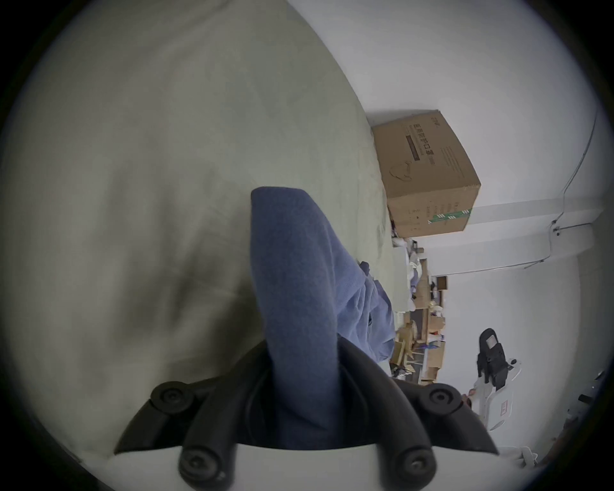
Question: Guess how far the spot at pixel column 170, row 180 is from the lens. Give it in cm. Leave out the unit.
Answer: 8.5

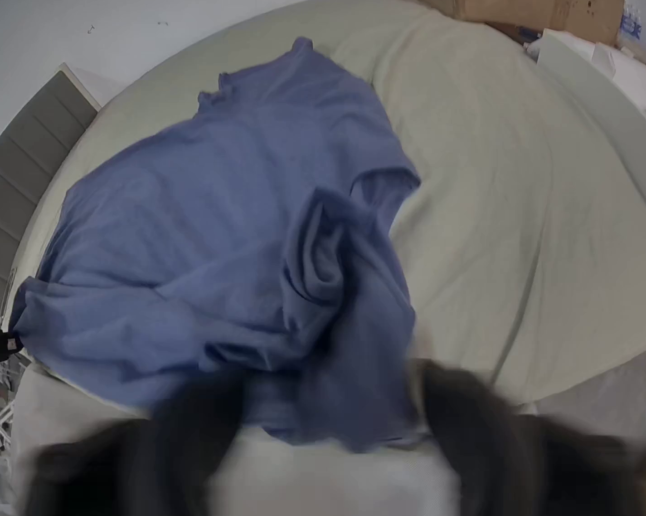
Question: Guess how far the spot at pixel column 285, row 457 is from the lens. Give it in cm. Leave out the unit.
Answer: 12.3

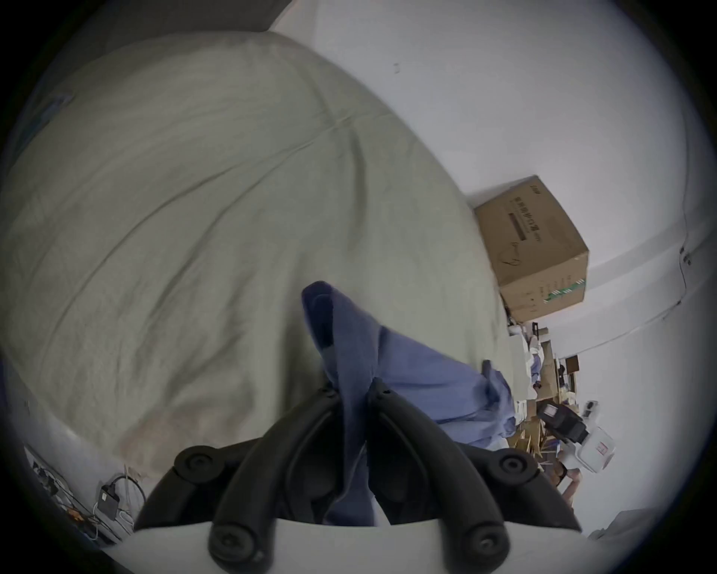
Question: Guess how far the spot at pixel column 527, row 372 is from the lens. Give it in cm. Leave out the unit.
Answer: 63.9

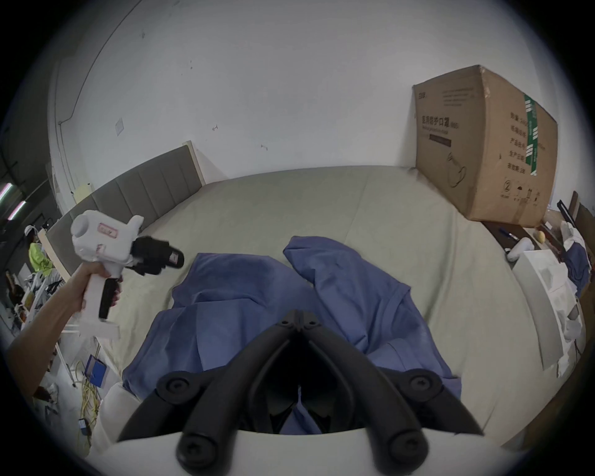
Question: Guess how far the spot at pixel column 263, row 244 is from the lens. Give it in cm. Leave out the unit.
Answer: 44.8

